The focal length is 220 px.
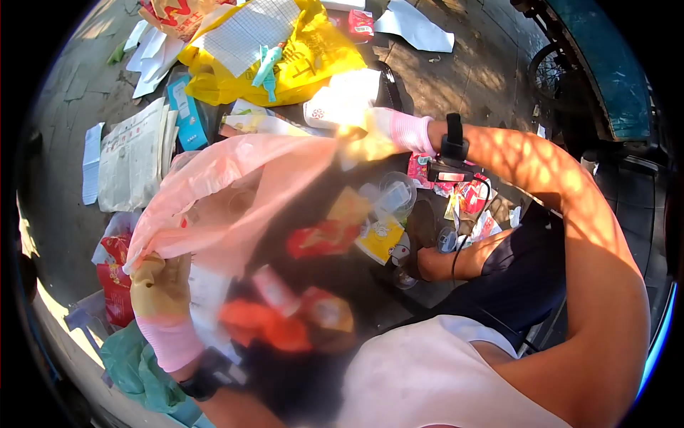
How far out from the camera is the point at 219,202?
1.360ft

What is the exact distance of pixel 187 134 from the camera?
1.223 ft

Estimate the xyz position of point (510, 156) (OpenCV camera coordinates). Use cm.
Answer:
(20.0, -8.8, 20.7)

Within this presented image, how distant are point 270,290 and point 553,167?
612 mm

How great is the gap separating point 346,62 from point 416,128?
0.33 m

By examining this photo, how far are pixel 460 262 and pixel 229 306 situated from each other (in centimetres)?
57.7

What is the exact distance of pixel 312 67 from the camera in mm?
395

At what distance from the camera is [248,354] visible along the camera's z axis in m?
0.41

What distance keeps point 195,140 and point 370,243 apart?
52.4 cm

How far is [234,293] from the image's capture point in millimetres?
484

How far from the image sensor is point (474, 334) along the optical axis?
28.8 centimetres

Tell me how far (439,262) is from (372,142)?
1.217ft

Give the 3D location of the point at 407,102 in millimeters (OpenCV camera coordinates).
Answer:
(172, -367, 553)

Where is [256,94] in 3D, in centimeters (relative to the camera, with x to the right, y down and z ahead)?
(-20.8, -29.5, 39.1)

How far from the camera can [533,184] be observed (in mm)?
207

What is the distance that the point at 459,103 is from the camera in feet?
1.94

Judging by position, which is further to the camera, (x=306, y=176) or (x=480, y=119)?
(x=480, y=119)

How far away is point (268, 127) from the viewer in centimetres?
43.5

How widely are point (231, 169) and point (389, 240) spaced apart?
1.538 ft
